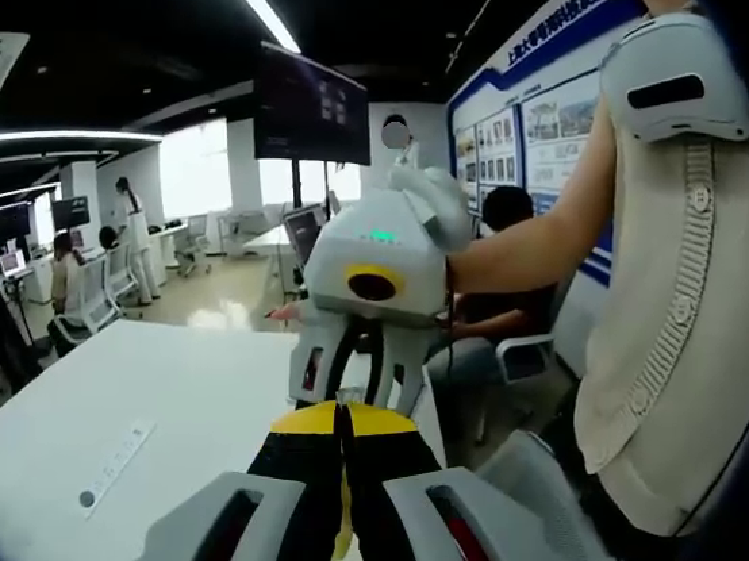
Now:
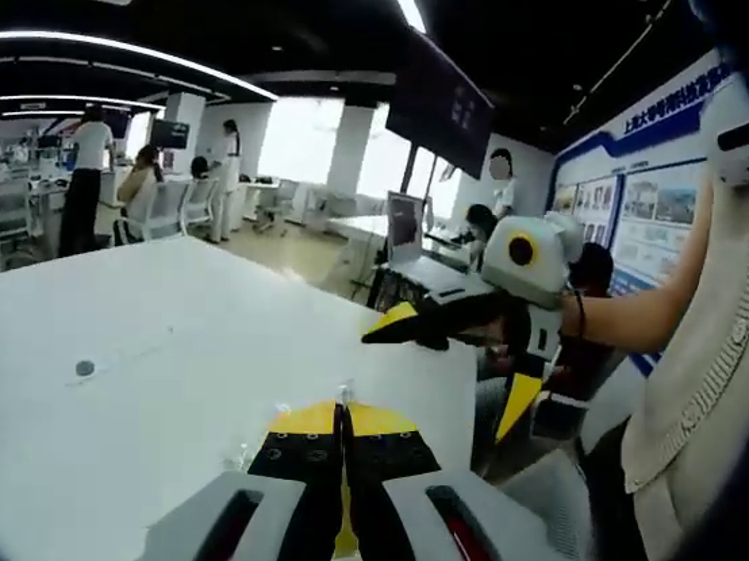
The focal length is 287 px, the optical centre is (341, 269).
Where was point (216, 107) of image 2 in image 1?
[108, 166]
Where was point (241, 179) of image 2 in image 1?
[151, 231]
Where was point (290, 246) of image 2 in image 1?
[218, 279]
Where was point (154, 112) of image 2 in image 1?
[52, 191]
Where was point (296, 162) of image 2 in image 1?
[198, 194]
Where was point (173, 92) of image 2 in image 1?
[63, 165]
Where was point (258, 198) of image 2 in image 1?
[173, 243]
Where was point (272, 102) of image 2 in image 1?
[157, 143]
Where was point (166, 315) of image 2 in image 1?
[129, 415]
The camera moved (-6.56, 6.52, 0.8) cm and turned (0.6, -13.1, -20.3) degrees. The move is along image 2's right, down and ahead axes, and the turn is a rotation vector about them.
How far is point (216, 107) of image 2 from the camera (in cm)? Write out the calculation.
Same point in image 1: (108, 166)
Lens distortion: too large to triangulate
Depth ≈ 557.9 cm
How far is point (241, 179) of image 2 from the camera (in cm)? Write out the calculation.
Same point in image 1: (151, 231)
Lens distortion: too large to triangulate
Depth ≈ 449.2 cm
